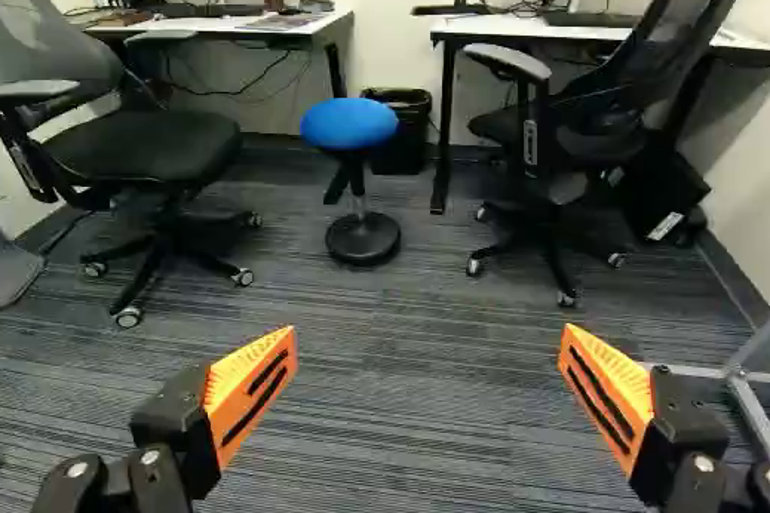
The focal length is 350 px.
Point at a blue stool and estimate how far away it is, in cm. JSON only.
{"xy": [344, 128], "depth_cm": 107.9}
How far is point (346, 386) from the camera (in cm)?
106.5
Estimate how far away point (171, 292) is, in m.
1.34
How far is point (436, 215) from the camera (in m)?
1.74
